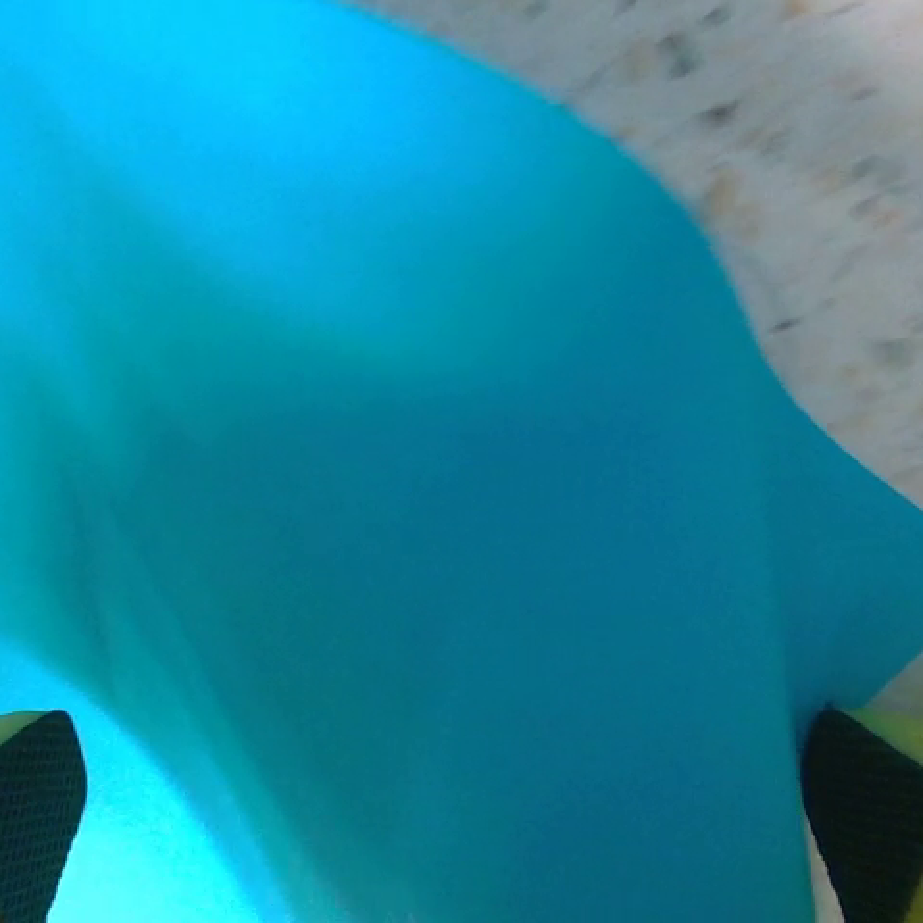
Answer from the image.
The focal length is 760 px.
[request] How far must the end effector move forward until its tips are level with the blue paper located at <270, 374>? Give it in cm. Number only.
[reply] 2.3
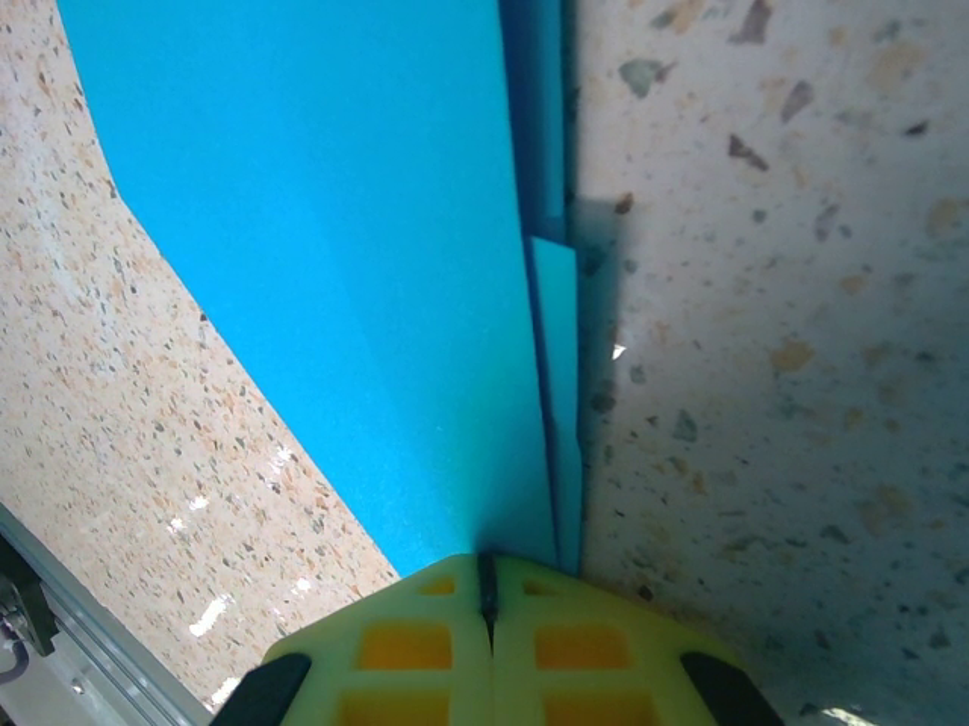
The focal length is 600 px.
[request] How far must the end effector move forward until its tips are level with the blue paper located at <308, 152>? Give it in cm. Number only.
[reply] 1.6
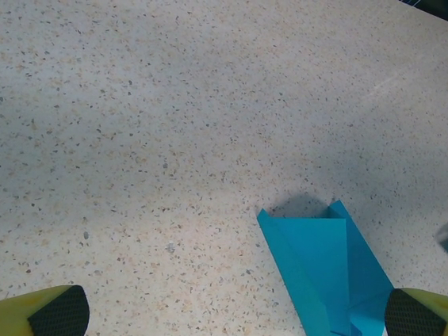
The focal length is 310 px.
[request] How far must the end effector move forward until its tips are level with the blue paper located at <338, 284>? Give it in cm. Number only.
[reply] 13.9
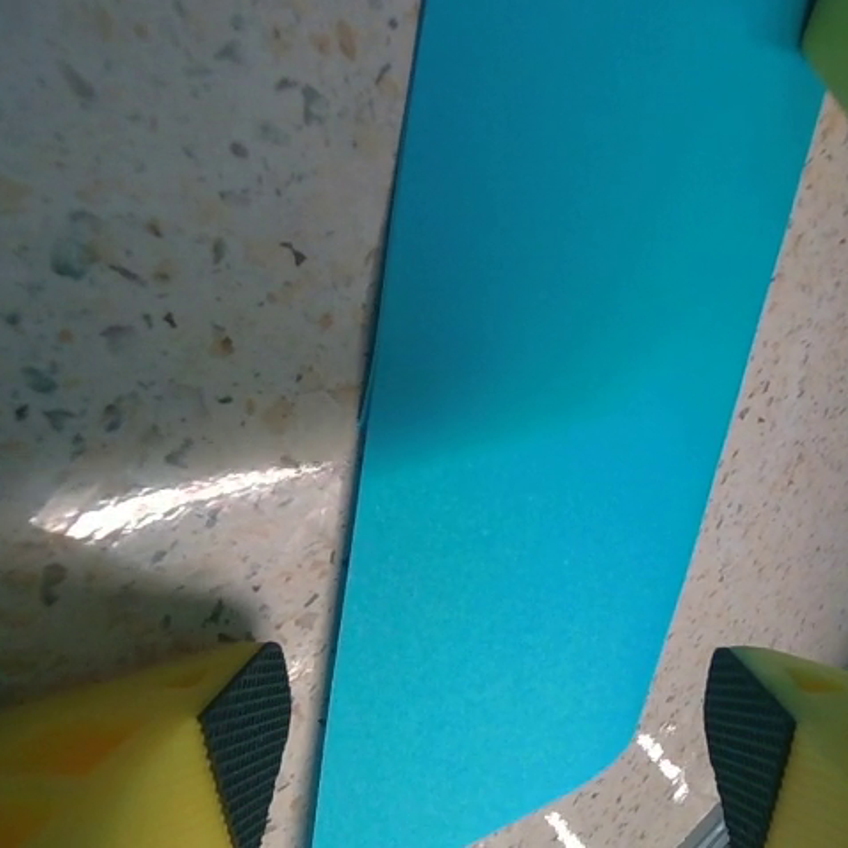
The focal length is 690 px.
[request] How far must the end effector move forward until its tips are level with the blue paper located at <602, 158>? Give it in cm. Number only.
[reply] 4.2
